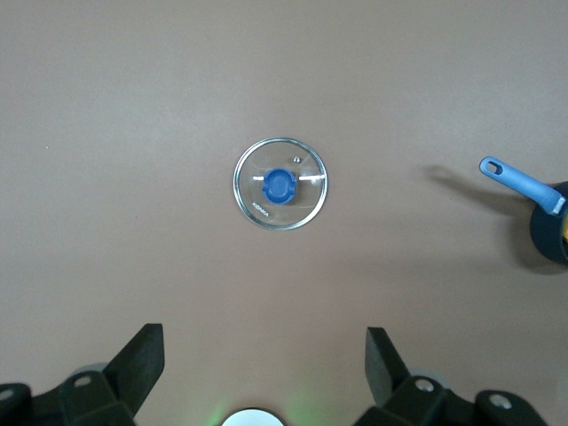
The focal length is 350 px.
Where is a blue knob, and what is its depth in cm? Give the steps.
Position in the image: (279, 190)
Endpoints: (279, 169), (279, 203)
Apparent span = 203 - 169 = 34 px
Actual span ≈ 5.9 cm
Distance from the camera = focal length × actual span / apparent span = 350 × 5.9 / 34 = 60.7 cm
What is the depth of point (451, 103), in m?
0.616
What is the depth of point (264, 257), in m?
0.663
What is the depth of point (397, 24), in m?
0.598
